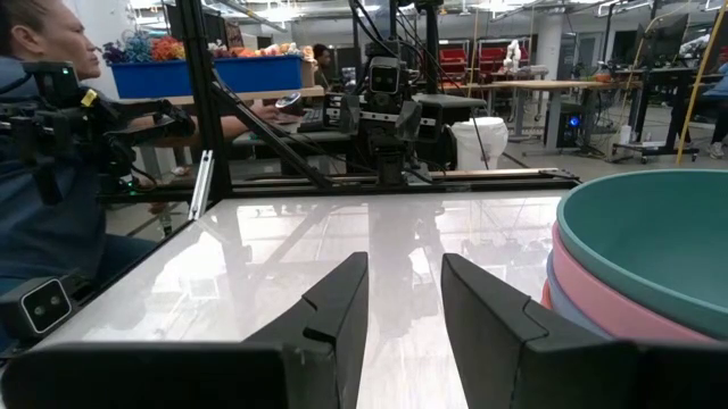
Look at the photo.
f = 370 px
side shift to align with the pink bowl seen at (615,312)	right: 3.8 inches
gripper advance to level with the pink bowl	1.3 inches
